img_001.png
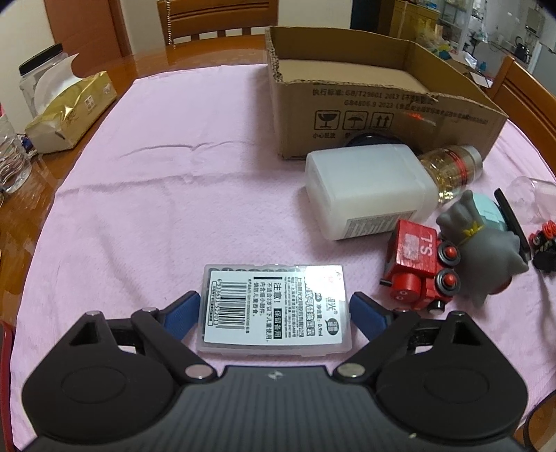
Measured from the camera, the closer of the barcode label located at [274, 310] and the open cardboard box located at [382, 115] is the barcode label.
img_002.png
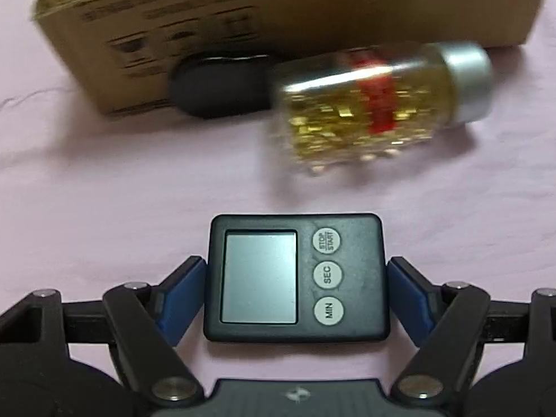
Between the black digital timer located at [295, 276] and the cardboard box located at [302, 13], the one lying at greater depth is the cardboard box.
